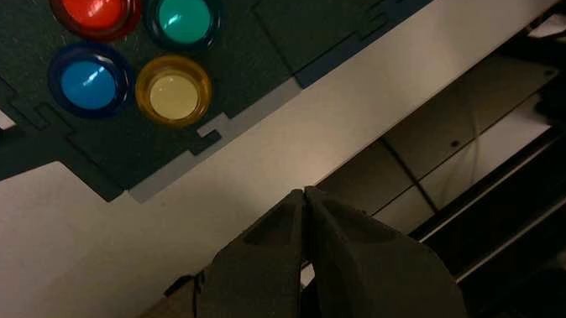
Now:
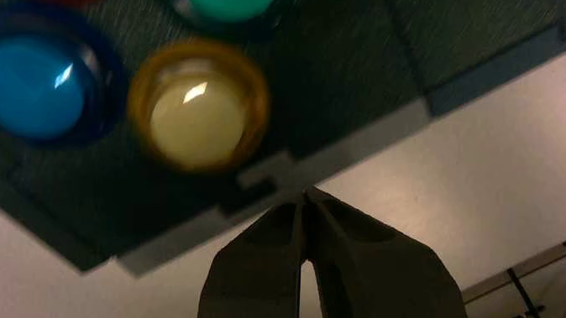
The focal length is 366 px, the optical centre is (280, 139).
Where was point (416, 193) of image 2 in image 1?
hidden
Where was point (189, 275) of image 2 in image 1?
hidden
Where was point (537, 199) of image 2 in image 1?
[384, 63]
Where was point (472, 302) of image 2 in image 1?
[382, 209]
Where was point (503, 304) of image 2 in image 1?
[410, 209]
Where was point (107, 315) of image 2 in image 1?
[4, 213]
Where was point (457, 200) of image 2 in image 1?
hidden
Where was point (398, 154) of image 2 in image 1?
hidden
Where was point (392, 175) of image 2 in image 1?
hidden
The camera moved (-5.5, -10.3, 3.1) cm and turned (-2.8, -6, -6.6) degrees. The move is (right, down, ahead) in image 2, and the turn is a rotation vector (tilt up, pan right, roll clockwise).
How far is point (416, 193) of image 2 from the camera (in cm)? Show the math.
Match in image 1: hidden, so can't triangulate
Estimated depth ≈ 23.0 cm
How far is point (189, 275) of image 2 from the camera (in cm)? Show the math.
Match in image 1: hidden, so can't triangulate
Estimated depth ≈ 24.0 cm
